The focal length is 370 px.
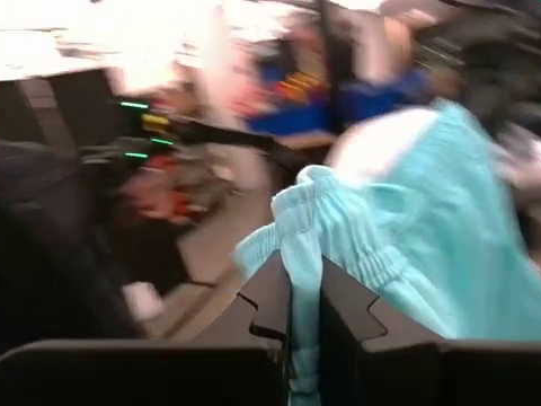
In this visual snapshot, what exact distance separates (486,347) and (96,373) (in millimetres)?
39

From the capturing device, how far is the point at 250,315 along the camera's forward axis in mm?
66

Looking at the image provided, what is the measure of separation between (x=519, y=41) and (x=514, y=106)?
79 millimetres

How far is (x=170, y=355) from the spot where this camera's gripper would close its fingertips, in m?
0.078

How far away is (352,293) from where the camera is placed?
3.03 inches

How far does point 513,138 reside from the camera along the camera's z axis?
0.380 metres

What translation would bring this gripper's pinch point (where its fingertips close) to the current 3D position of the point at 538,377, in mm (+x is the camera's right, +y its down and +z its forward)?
(18, -3, -75)

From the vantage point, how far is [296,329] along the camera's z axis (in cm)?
8.3

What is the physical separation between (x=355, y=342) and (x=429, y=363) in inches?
0.56

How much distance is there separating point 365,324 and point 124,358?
0.045 meters

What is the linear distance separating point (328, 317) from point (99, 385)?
0.051m

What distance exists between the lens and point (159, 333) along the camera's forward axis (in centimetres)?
242.1

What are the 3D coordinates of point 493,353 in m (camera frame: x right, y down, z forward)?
(0.022, 0.015, 0.036)

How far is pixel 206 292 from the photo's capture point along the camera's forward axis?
2.795 meters

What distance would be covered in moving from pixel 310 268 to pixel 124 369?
5.9 centimetres

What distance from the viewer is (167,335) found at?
7.847 feet

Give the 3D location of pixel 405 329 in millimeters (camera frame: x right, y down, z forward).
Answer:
(23, 22, 63)

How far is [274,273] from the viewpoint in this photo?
87 mm

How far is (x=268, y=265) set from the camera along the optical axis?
0.302ft

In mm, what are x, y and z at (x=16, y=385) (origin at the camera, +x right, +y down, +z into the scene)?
(-24, 17, 34)
